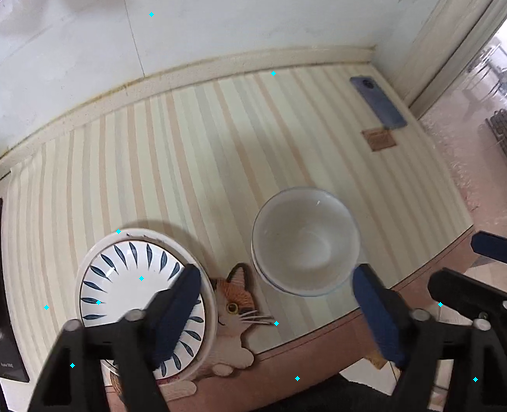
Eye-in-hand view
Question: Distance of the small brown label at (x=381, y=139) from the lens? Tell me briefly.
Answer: Roughly 16.3 inches from the viewpoint.

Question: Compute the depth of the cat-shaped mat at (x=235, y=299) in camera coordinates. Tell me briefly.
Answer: 11.9 inches from the camera.

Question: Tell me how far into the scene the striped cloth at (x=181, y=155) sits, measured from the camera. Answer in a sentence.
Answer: I'd estimate 14.7 inches.

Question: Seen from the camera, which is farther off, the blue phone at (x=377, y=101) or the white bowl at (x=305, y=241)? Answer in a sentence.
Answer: The blue phone is the farther one.

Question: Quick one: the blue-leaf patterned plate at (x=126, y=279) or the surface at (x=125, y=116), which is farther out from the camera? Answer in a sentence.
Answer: That would be the surface at (x=125, y=116).

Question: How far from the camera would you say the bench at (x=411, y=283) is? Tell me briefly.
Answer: Roughly 12.5 inches.

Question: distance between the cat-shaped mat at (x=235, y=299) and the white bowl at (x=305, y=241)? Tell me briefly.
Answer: Around 4.9 inches.

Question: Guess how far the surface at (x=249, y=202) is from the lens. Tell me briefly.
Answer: Close to 13.9 inches.

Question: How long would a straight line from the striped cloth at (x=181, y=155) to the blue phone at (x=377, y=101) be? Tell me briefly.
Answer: Approximately 16.9 inches.

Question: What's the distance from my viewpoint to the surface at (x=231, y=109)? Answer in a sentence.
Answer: I'd say 16.2 inches.

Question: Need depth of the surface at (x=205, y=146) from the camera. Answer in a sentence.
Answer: It's 15.0 inches away.

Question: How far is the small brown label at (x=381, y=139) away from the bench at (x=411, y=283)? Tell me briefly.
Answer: Approximately 11.1 inches.

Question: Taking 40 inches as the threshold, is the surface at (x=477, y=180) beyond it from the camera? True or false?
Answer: false

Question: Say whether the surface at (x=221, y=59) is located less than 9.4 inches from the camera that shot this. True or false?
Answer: false

